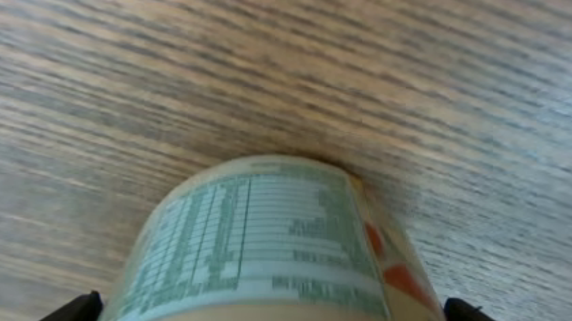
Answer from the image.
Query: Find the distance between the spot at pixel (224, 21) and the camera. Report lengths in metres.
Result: Maybe 0.090m.
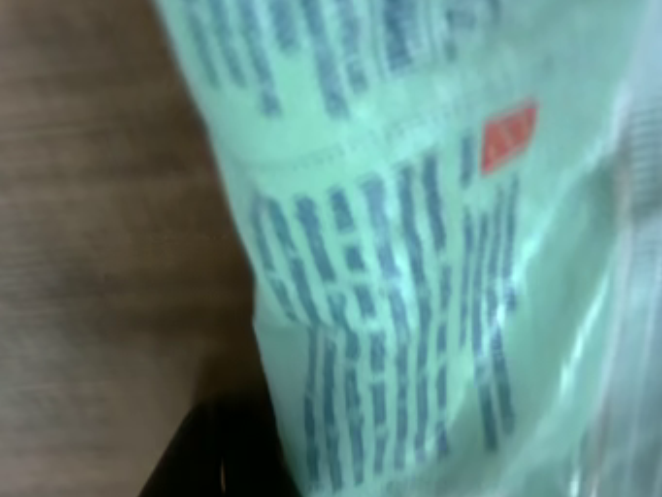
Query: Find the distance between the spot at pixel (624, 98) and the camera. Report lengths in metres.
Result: Maybe 0.081m.
